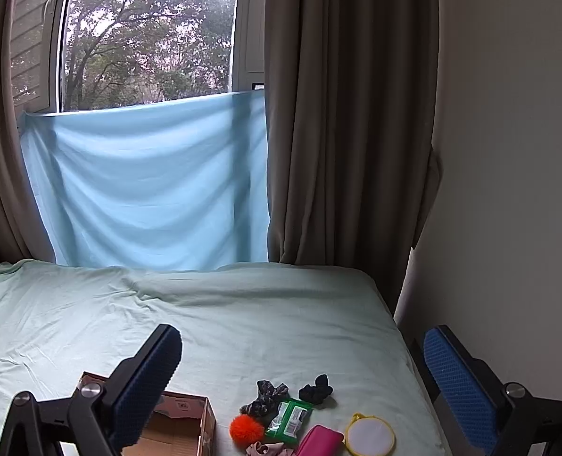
Looking through the camera, the box @ (187,438) is about 464 mm away.
The surface at (207,359) has a depth from the camera of 672 mm.
The camera's distance to the surface at (374,241) is greater than its distance to the surface at (188,299) by 194 mm.
The real-world distance between the surface at (101,354) and the box @ (187,438) is approximately 366 mm.
The camera sees the surface at (428,84) at a depth of 748 mm.
The estimated depth of the surface at (290,363) from the camera is 665 mm.
From the lens, the surface at (110,164) is about 1054 mm away.
